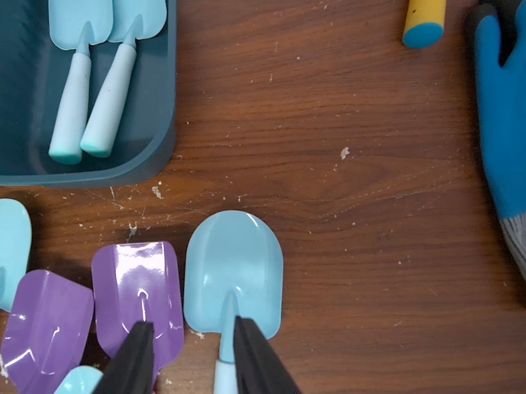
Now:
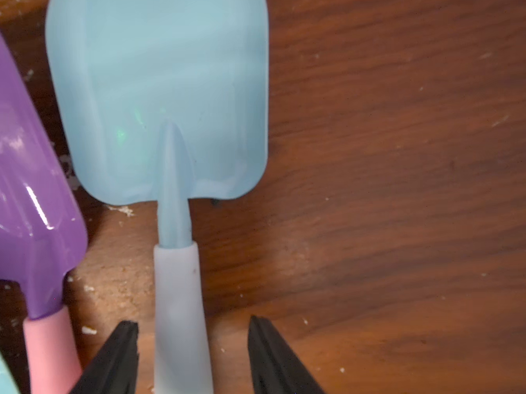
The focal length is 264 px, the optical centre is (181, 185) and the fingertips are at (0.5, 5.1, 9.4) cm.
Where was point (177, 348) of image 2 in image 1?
out of view
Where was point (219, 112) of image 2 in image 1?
[257, 292]
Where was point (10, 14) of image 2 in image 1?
[162, 224]
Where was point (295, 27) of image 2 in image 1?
[295, 258]
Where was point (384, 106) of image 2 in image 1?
[339, 304]
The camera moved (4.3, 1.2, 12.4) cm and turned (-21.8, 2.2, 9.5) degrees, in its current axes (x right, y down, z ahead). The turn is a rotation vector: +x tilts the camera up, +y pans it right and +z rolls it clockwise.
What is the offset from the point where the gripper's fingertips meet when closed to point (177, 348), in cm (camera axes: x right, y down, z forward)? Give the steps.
Match in image 1: out of view, so can't triangulate
Estimated depth ≈ 9.8 cm
Right of the camera ≈ -0.1 cm
Down from the camera ≈ 5.6 cm
Offset = (right, down, depth) - fingertips = (-0.1, 5.6, 9.8) - (0.5, 5.1, 9.4) = (-0.6, 0.5, 0.4) cm
Between the fingers? yes
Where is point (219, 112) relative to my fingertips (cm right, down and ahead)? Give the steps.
Match in image 1: (257, 292)
Lens distortion: small, but non-square pixels can throw off triangulation
Estimated depth ≈ 10.2 cm
Right of the camera ≈ 1.5 cm
Down from the camera ≈ -2.6 cm
Offset = (right, down, depth) - fingertips = (1.5, -2.6, 10.2) - (0.5, 5.1, 9.4) = (1.0, -7.7, 0.8) cm
Between the fingers? no
